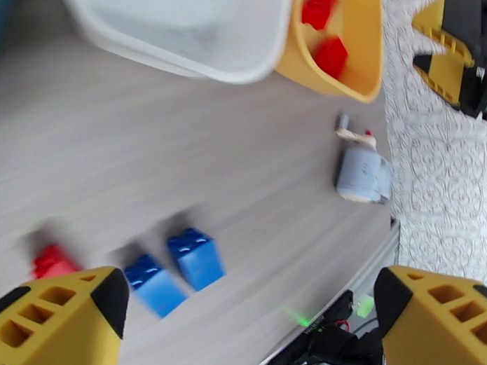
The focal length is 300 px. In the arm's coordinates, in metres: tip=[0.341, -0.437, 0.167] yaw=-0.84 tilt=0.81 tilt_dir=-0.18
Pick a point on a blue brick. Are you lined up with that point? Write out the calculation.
Blue brick: pixel (153, 285)
Where the gripper would land if lowered vertically: (115, 211)
Offset right in the picture: about 0.015 m
Offset up in the picture: about -0.052 m
Picture right, in the arm's axes = (cos(yaw), sin(yaw)) = (cos(-0.84), sin(-0.84)) = (0.667, -0.745)
Picture up, in the arm's axes = (-sin(yaw), cos(yaw)) = (0.745, 0.667)
Move = offset right * picture right + offset up * picture up = 0.015 * (0.667, -0.745) + (-0.052) * (0.745, 0.667) = (-0.029, -0.046) m
Target = tip + move = (0.341, -0.437) + (-0.029, -0.046) = (0.312, -0.483) m
Distance to move = sqrt((-0.029)^2 + (-0.046)^2) = 0.054 m
Lined up (within 0.02 m)? 0.054 >= 0.02, so no
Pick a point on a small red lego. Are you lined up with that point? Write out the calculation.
Small red lego: pixel (52, 263)
Where the gripper would land if lowered vertically: (115, 211)
Offset right in the picture: about -0.057 m
Offset up in the picture: about -0.027 m
Picture right, in the arm's axes = (cos(yaw), sin(yaw)) = (cos(-0.84), sin(-0.84)) = (0.667, -0.745)
Picture up, in the arm's axes = (-sin(yaw), cos(yaw)) = (0.745, 0.667)
Move = offset right * picture right + offset up * picture up = -0.057 * (0.667, -0.745) + (-0.027) * (0.745, 0.667) = (-0.058, 0.024) m
Target = tip + move = (0.341, -0.437) + (-0.058, 0.024) = (0.283, -0.413) m
Distance to move = sqrt((-0.058)^2 + 0.024^2) = 0.063 m
Lined up (within 0.02 m)? 0.063 >= 0.02, so no
